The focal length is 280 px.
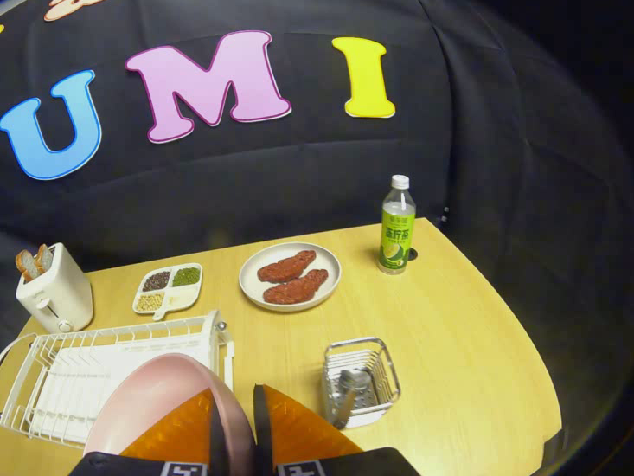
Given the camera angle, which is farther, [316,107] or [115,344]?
[316,107]

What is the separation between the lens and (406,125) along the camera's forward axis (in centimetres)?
73.9

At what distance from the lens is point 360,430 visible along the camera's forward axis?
0.280 metres

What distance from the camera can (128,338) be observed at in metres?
0.399

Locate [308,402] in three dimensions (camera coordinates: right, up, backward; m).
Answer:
(0.002, -0.250, -0.321)

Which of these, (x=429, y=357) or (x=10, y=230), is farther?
(x=10, y=230)

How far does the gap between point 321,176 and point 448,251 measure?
37.8cm

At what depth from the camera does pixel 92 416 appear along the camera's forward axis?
0.244m

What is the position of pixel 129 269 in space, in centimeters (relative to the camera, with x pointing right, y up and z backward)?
(-47.0, -8.2, -59.9)

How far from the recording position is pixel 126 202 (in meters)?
0.577

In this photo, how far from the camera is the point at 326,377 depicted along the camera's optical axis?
1.038ft

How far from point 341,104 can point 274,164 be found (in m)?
0.253

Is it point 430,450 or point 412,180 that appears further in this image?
point 412,180

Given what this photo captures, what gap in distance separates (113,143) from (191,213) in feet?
0.938

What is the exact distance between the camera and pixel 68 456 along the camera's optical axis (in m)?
0.159

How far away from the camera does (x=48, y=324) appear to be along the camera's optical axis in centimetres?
34.5

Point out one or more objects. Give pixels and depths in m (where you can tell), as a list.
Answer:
- pink plate (153,396)
- wooden table (460,366): 0.357 m
- green bottle (397,226): 0.504 m
- white toaster (55,292): 0.351 m
- small wire basket (361,381)
- white wire dish rack (45,379)

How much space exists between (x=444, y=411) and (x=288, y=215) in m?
0.620
